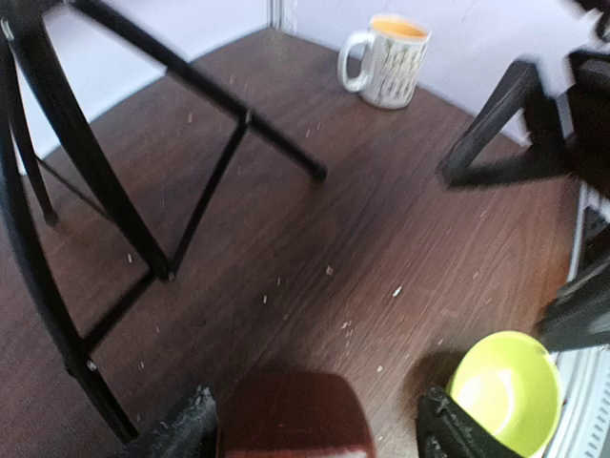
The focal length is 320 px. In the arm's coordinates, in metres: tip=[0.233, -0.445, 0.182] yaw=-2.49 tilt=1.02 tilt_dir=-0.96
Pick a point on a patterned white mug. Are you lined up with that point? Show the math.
Patterned white mug: pixel (395, 42)
Where the gripper would land if it went straight down: (302, 419)
Error right in the image ≈ 0.107 m
Error up in the image ≈ 0.400 m
Image right, in the arm's axes = (cos(yaw), sin(yaw)) = (cos(-2.49), sin(-2.49)) = (-0.795, -0.606)
Image up, in the arm's axes = (-sin(yaw), cos(yaw)) = (0.606, -0.795)
Move = error right · image right + error up · image up = 0.107 · (-0.795, -0.606) + 0.400 · (0.606, -0.795) = (0.157, -0.383) m
Target = tip + move = (0.233, -0.445) + (0.157, -0.383) = (0.390, -0.828) m
Length of the move = √(0.157² + (-0.383)²) = 0.414 m
Lined up (within 0.02 m)? 0.414 ≥ 0.02, so no
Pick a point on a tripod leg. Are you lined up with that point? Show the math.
Tripod leg: pixel (170, 57)
Where the gripper would land if it went straight down: (302, 419)
Error right in the image ≈ -0.080 m
Error up in the image ≈ 0.152 m
Image right, in the arm's axes = (cos(yaw), sin(yaw)) = (cos(-2.49), sin(-2.49)) = (-0.795, -0.606)
Image up, in the arm's axes = (-sin(yaw), cos(yaw)) = (0.606, -0.795)
Move = error right · image right + error up · image up = -0.080 · (-0.795, -0.606) + 0.152 · (0.606, -0.795) = (0.156, -0.072) m
Target = tip + move = (0.233, -0.445) + (0.156, -0.072) = (0.389, -0.517) m
Length of the move = √(0.156² + (-0.072)²) = 0.172 m
Lined up (within 0.02 m)? 0.172 ≥ 0.02, so no
